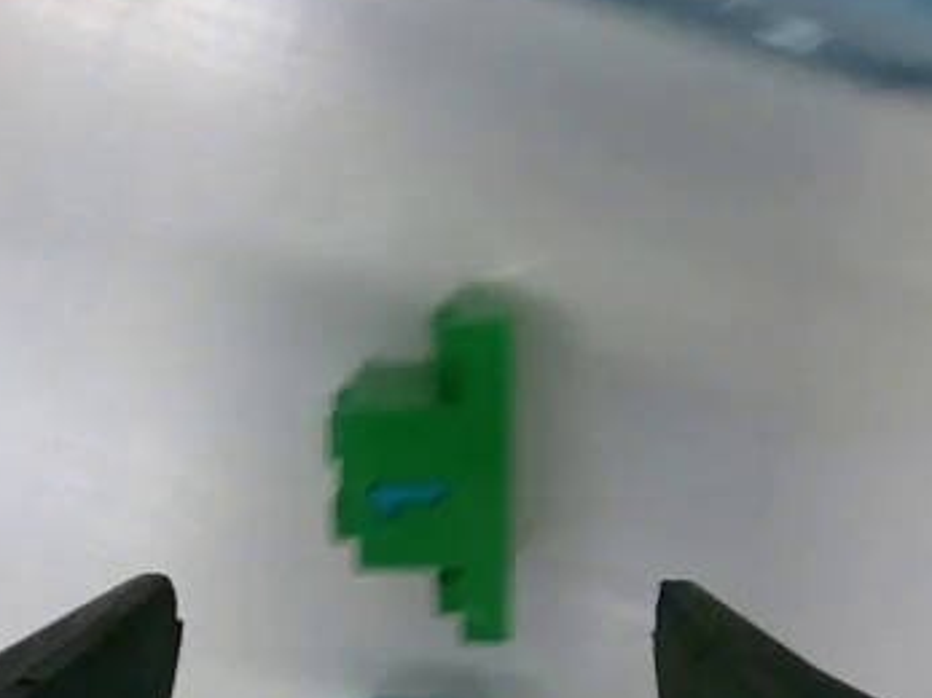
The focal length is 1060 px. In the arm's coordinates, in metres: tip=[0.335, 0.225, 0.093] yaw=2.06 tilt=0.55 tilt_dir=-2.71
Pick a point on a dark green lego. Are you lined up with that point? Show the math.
Dark green lego: pixel (420, 433)
Going straight down, the gripper lands at: (414, 498)
Offset right in the image ≈ 0.001 m
Offset up in the image ≈ 0.012 m
Image right, in the arm's axes = (cos(yaw), sin(yaw)) = (cos(2.06), sin(2.06)) = (-0.470, 0.883)
Image up, in the arm's axes = (-sin(yaw), cos(yaw)) = (-0.883, -0.470)
Move = offset right × image right + offset up × image up = 0.001 × (-0.470, 0.883) + 0.012 × (-0.883, -0.470) = (-0.011, -0.005) m
Goal = tip + move = (0.335, 0.225) + (-0.011, -0.005) = (0.324, 0.220) m
Distance to move = √((-0.011)² + (-0.005)²) = 0.012 m
Lined up (within 0.02 m)? 0.012 < 0.02, so yes
